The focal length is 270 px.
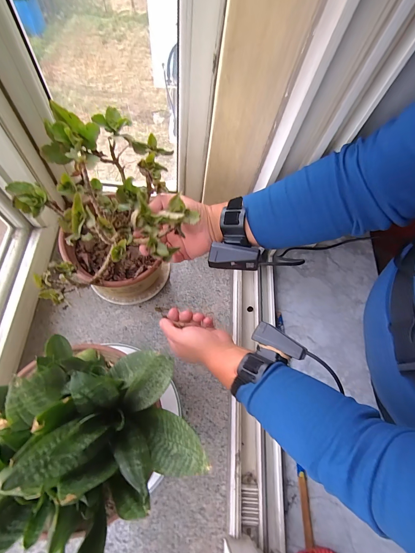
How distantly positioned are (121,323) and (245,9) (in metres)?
0.500

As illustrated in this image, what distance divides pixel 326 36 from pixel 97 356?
17.40 inches

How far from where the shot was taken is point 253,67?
1.088ft

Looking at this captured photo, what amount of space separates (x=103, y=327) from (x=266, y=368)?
359 mm

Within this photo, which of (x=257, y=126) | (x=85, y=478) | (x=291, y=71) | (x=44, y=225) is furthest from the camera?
(x=44, y=225)

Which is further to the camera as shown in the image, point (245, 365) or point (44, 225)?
point (44, 225)

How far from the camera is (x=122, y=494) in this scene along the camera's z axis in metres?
0.276

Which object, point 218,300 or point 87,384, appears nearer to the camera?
point 87,384

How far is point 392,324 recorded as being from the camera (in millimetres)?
296

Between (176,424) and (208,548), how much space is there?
0.929ft

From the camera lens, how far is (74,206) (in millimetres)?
306

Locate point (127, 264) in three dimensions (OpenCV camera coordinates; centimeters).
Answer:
(-14.0, -2.1, 47.0)

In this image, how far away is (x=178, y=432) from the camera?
11.98 inches

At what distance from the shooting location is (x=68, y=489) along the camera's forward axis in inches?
8.17

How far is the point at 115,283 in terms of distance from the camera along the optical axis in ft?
1.424

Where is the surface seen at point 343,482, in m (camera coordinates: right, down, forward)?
(0.117, 0.177, 0.226)

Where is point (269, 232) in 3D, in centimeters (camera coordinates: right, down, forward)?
(8.2, -5.7, 36.3)

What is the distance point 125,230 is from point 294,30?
31.7cm

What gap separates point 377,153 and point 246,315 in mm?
363

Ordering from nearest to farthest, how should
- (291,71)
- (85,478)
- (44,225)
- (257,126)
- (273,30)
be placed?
(85,478) < (273,30) < (291,71) < (257,126) < (44,225)

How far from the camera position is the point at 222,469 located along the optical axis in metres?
0.458

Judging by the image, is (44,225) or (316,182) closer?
(316,182)

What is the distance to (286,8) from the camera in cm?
28.1
